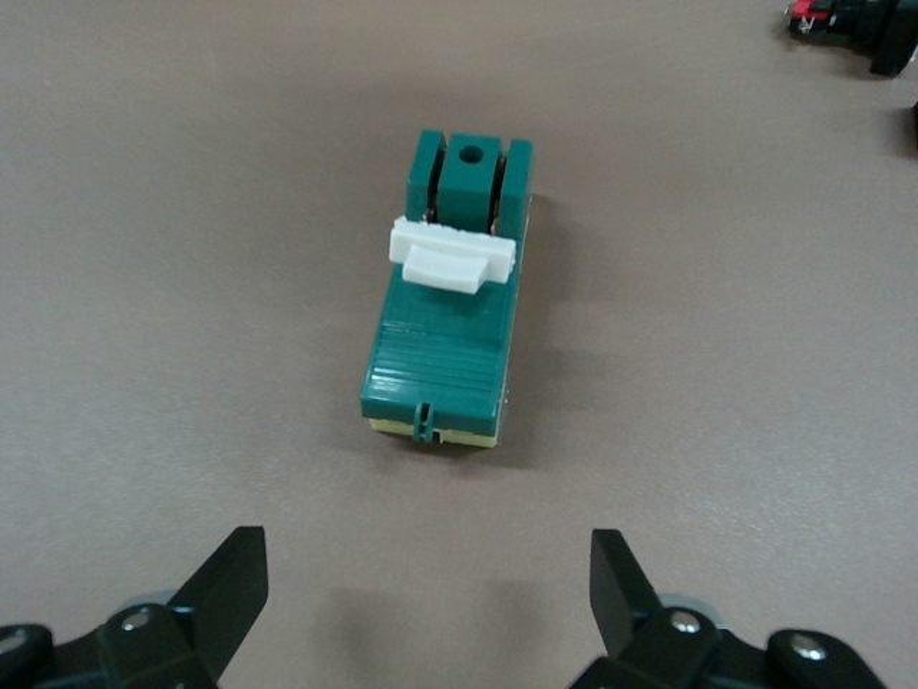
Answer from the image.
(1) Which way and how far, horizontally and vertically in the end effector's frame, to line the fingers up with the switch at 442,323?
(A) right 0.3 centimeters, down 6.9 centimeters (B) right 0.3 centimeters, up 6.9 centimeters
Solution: B
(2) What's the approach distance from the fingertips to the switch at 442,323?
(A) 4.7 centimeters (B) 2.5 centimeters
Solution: B
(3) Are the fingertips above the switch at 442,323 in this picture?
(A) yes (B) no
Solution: B
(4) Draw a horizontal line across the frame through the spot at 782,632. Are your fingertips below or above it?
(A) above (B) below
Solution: A
